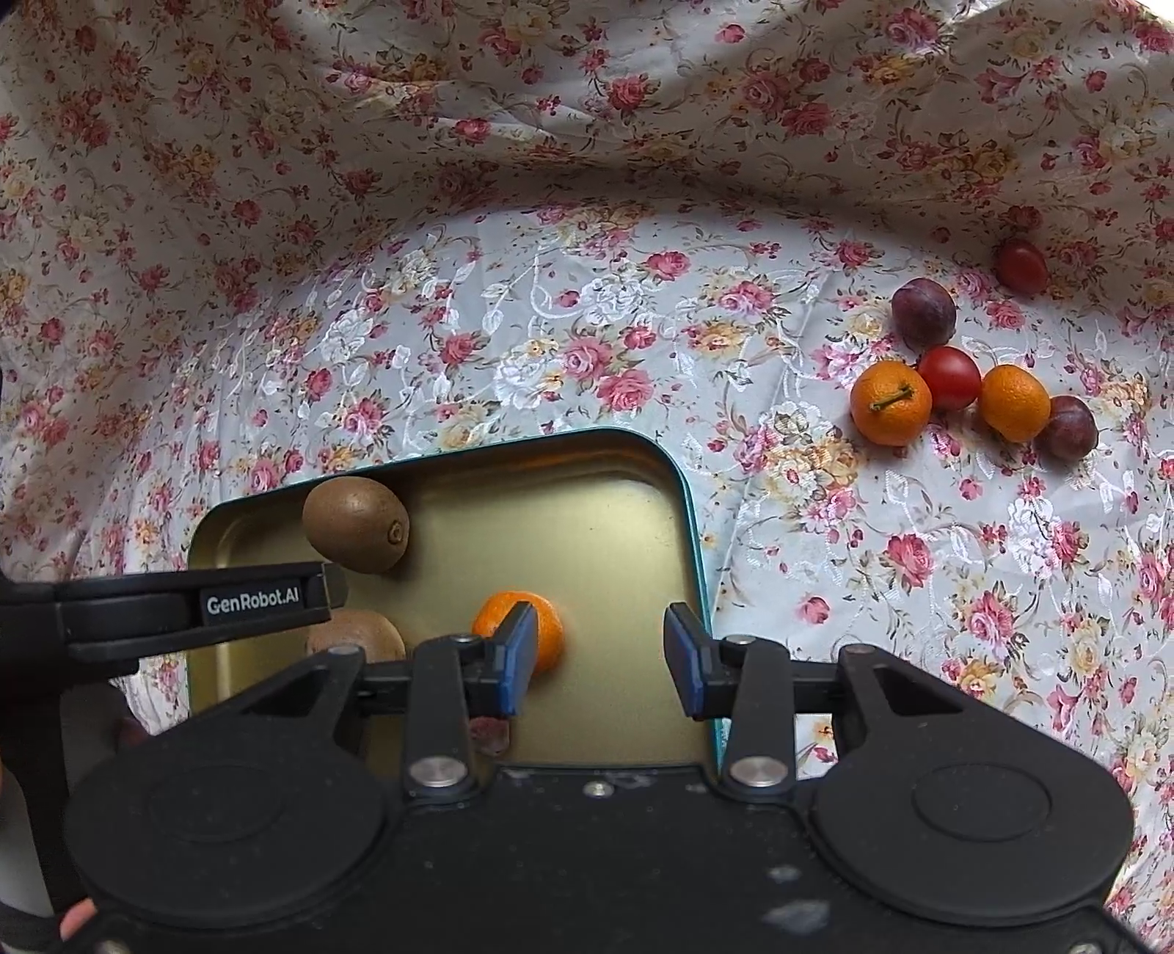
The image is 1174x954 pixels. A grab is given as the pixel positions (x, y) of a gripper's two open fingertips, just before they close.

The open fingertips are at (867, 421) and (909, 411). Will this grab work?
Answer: No

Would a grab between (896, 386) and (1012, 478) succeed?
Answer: No

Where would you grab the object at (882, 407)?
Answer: [[837, 375], [934, 447]]

